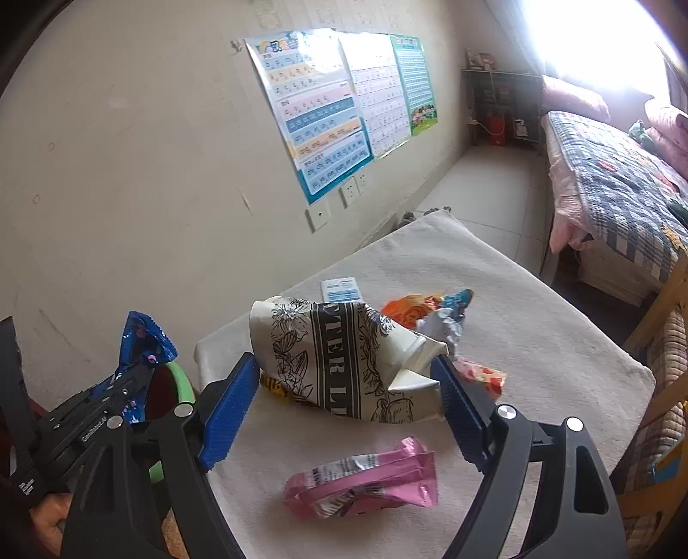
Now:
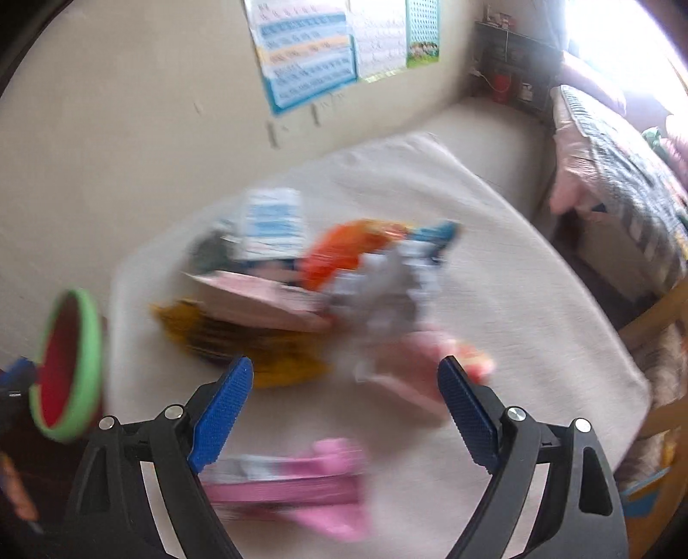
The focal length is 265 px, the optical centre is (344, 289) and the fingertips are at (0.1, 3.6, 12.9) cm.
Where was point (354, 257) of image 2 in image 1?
[405, 322]
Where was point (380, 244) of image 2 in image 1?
[424, 312]
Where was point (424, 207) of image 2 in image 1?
[449, 277]
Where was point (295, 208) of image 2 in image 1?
[356, 291]
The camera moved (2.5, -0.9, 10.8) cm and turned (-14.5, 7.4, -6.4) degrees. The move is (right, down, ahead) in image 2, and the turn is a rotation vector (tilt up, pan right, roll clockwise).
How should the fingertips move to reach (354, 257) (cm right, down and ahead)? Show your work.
Match in image 1: (405, 322)
Lens distortion: too large to triangulate
Depth by eye ~ 21.4 cm
Right of the camera = (x - centre x) * depth / focal length = (354 - 344) * 21.4 / 265 = 0.8 cm
Down from the camera = (y - centre y) * depth / focal length = (257 - 289) * 21.4 / 265 = -2.6 cm
Offset = (right, down, depth) - fingertips = (0.8, -2.6, 21.4) - (0.1, 3.6, 12.9) = (0.7, -6.2, 8.5) cm
Between the fingers? no
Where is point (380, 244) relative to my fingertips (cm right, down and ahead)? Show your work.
Match in image 1: (424, 312)
Lens distortion: small
With the camera's turn undone = (424, 312) rotated by (14.5, -7.4, 6.4) degrees = (389, 252)
Disparity in x = 389 - 380 = 9 px, too small to triangulate
Depth by eye ~ 20.4 cm
Right of the camera = (x - centre x) * depth / focal length = (380 - 344) * 20.4 / 265 = 2.8 cm
Down from the camera = (y - centre y) * depth / focal length = (244 - 289) * 20.4 / 265 = -3.5 cm
Offset = (right, down, depth) - fingertips = (2.8, -3.5, 20.4) - (0.1, 3.6, 12.9) = (2.7, -7.1, 7.5) cm
Between the fingers? no
